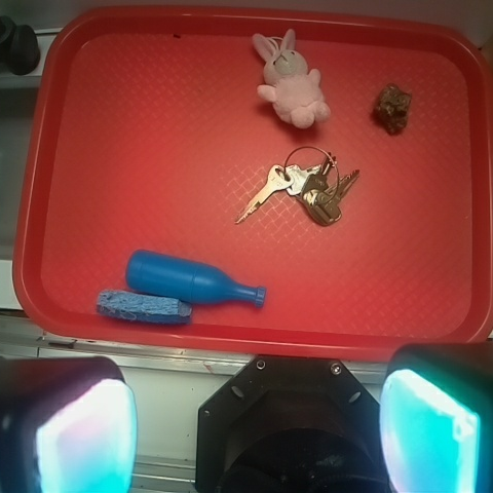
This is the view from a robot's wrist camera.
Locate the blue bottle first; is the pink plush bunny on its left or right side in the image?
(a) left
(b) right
(b)
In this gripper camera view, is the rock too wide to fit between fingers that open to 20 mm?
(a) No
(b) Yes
(b)
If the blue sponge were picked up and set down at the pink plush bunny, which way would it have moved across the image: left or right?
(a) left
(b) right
(b)
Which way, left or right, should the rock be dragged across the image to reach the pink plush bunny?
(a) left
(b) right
(a)
